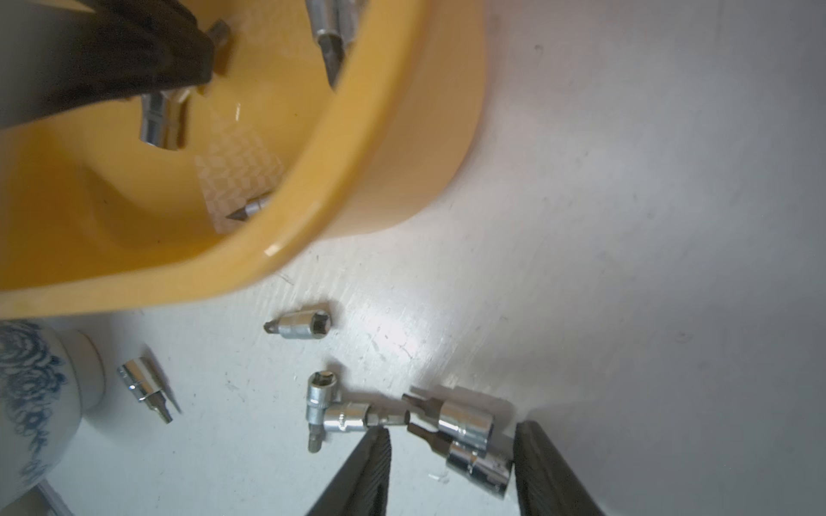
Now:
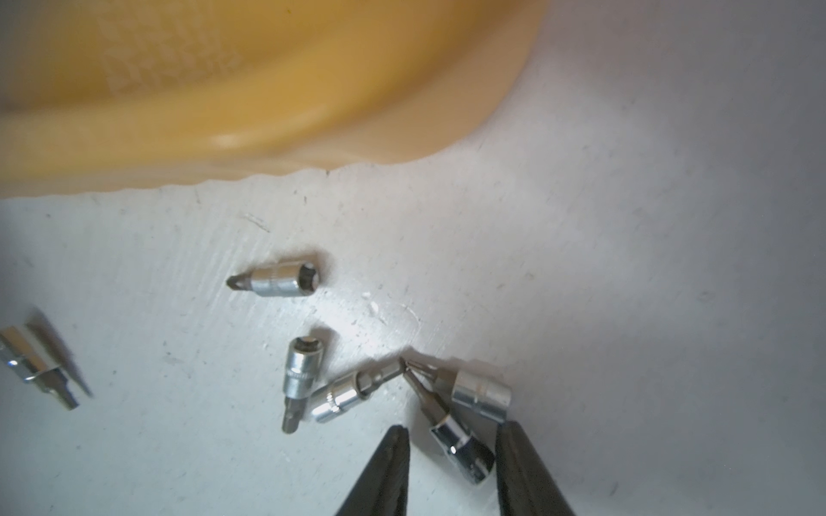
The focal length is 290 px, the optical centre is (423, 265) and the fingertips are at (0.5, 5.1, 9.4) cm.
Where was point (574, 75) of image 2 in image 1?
[528, 135]
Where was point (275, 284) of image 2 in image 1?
[295, 330]
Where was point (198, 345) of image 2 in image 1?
[248, 375]
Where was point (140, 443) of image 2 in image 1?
[213, 452]
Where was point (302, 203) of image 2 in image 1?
[315, 260]
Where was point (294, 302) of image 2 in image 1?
[314, 342]
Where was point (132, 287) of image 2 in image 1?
[203, 329]
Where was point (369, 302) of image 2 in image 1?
[371, 342]
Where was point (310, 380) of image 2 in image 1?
[326, 409]
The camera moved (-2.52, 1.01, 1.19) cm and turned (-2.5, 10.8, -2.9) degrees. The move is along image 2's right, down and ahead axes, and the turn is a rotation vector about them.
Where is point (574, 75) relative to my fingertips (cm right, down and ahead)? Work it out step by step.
Same point in image 1: (528, 135)
Lens distortion: small
With the camera's turn undone = (528, 135) rotated by (2.5, -10.8, 2.9) degrees = (477, 131)
Disparity in x = 477 - 574 = -97 px
Pixels from centre = 477 - 423 = 54 px
Depth = (focal length * move right - pixels from centre * move ahead) / disparity = (290 * (-2.52) - 54 * 1.19) / (-97) = (-730.8 - 64.26) / (-97) = -795.06 / (-97) = 8.2 cm
Right of the camera ~ 4.3 cm
Down from the camera ~ -5.0 cm
From the fingertips = (right, down, depth) - fingertips = (4.3, -5.0, 8.2) - (0.5, 5.1, 9.4) = (3.8, -10.1, -1.2) cm
Would closing now pinch that exact spot? no
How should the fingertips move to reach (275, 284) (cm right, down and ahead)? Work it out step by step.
Same point in image 1: (295, 330)
Lens distortion: small
With the camera's turn undone = (295, 330) rotated by (2.5, -10.8, 2.9) degrees = (221, 315)
Disparity in x = 221 - 275 = -54 px
Pixels from centre = 221 - 423 = -202 px
Depth = (focal length * move right - pixels from centre * move ahead) / disparity = (290 * (-2.52) - (-202) * 1.19) / (-54) = (-730.8 - (-240.38)) / (-54) = -490.42 / (-54) = 9.1 cm
Right of the camera = (x - centre x) * depth / focal length = (275 - 423) * 9.1 / 290 = -4.6 cm
Down from the camera = (y - centre y) * depth / focal length = (284 - 265) * 9.1 / 290 = 0.6 cm
From the fingertips = (right, down, depth) - fingertips = (-4.6, 0.6, 9.1) - (0.5, 5.1, 9.4) = (-5.1, -4.5, -0.3) cm
Would closing now pinch that exact spot? no
